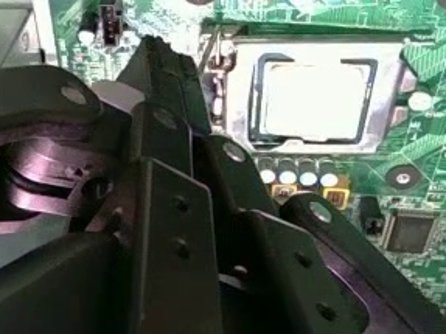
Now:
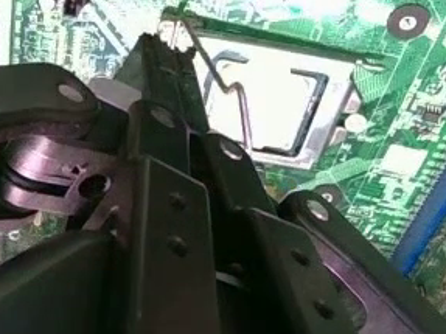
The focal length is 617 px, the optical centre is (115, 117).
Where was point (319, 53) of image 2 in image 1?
[366, 39]
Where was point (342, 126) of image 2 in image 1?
[404, 106]
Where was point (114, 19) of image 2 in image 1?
hidden
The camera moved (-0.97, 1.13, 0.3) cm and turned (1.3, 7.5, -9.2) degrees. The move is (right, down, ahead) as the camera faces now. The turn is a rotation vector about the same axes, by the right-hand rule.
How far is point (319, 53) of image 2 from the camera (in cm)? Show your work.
In image 1: (366, 39)
Lens distortion: small
With the camera's turn undone = (366, 39) rotated by (-1.3, -7.5, 9.2) degrees = (284, 89)
Shift in y = 89 - 53 = 36 px
Pixels from centre = 89 - 117 = -28 px
Depth = (focal length · move down - pixels from centre · move ahead) / shift = (617 · 1.13 - (-28) · 0.3) / 36 = (697.21 - (-8.4)) / 36 = 705.61 / 36 = 19.6 cm
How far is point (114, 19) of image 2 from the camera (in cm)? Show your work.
In image 1: hidden, so can't triangulate
Depth by eye ≈ 20.4 cm
